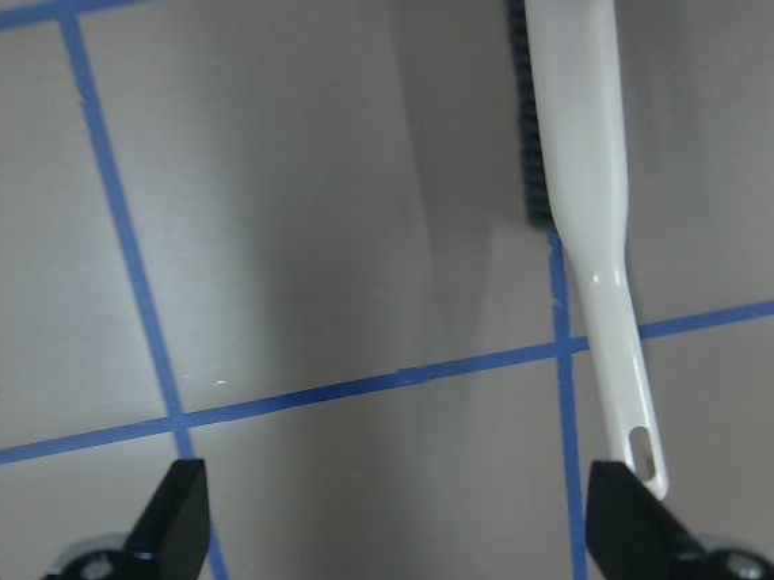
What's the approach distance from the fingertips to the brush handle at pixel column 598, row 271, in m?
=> Approx. 0.166 m.
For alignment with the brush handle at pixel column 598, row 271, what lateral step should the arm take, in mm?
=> About 106 mm to the right.
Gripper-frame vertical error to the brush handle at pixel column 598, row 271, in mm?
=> Move 31 mm up.
